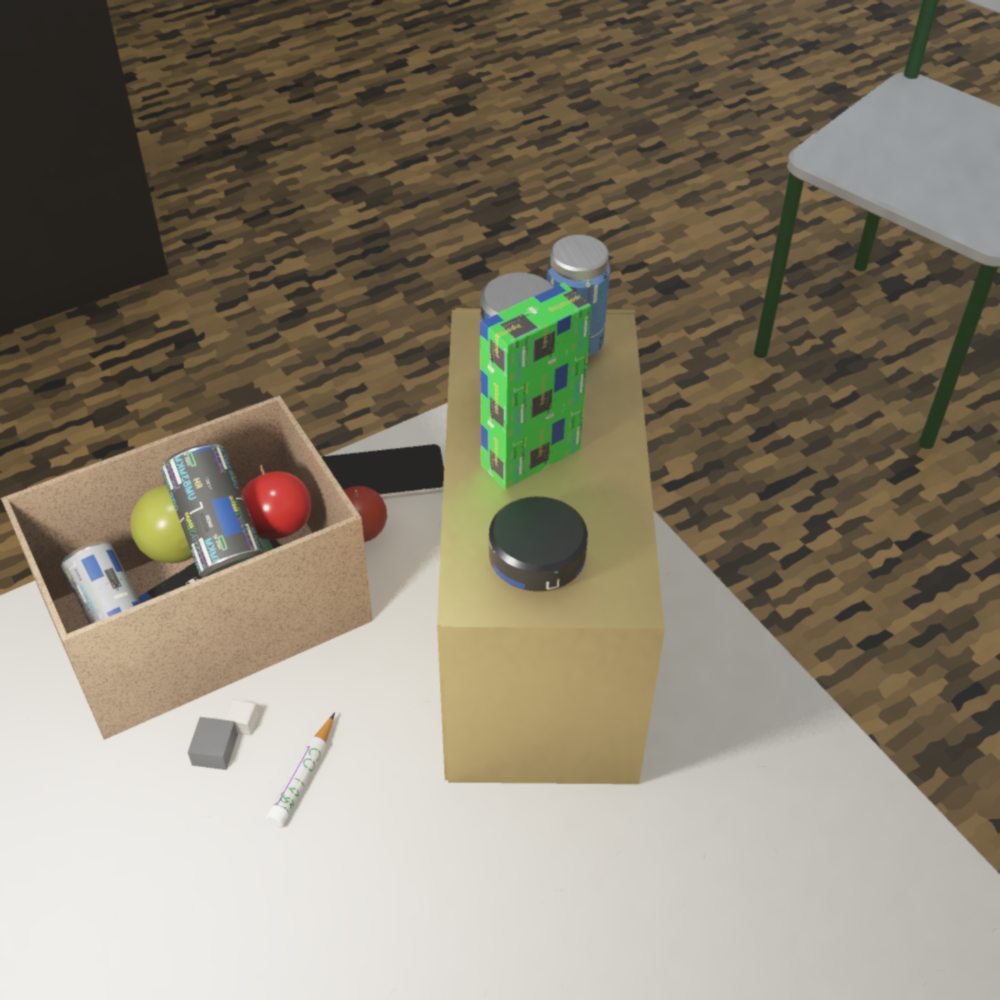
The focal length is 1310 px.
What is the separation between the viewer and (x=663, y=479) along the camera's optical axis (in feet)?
7.98

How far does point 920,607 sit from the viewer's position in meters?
2.24

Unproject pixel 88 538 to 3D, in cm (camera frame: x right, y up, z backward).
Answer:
(-43.7, -4.1, -139.5)

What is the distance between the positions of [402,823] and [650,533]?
1.221ft

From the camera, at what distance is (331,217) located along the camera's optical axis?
2.96 m

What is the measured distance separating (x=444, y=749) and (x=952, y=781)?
1.09m

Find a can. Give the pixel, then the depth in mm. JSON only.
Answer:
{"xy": [537, 543], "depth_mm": 1112}

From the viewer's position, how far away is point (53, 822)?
125.6 centimetres

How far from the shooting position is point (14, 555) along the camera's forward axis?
7.547 ft

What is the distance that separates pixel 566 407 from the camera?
3.862 ft

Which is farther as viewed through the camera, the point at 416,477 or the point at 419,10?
the point at 419,10

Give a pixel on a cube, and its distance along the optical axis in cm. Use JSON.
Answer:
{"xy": [243, 716], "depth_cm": 130.8}

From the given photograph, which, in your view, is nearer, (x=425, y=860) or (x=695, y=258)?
(x=425, y=860)

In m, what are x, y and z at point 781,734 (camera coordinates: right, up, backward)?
(0.284, -0.237, -1.326)

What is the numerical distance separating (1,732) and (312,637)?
323 millimetres

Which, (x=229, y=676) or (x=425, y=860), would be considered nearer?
(x=425, y=860)

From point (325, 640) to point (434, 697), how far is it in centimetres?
13.7

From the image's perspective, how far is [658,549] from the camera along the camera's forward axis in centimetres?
148.8

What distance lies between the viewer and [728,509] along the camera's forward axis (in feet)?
7.82
